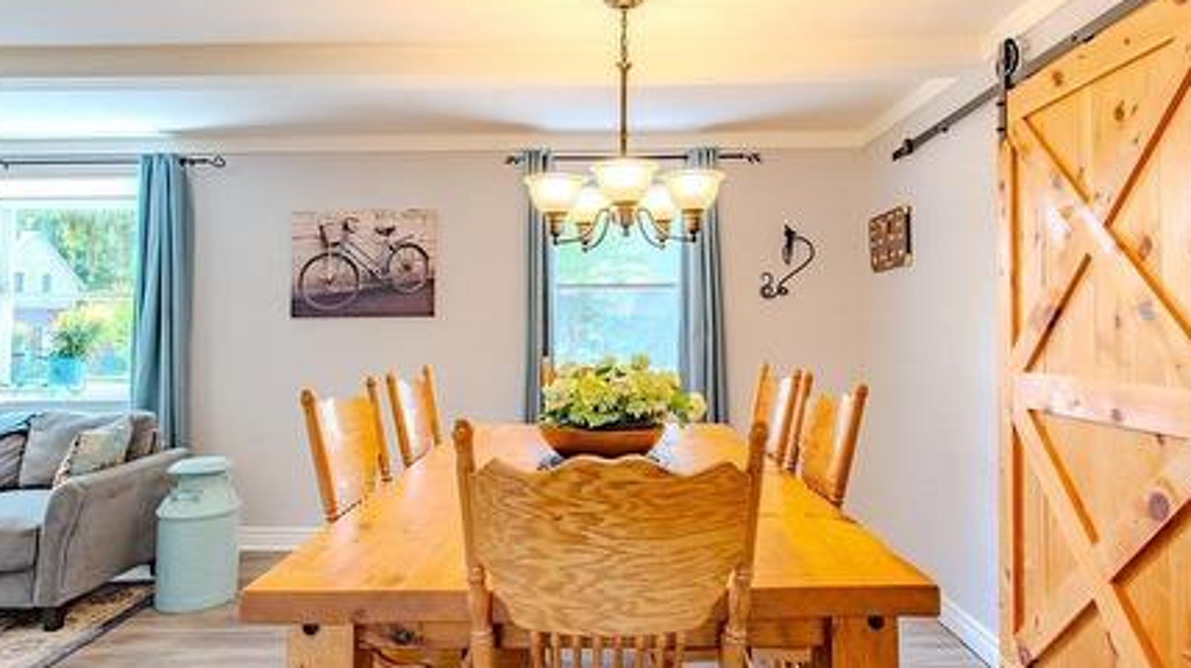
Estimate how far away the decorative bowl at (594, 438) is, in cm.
199.2
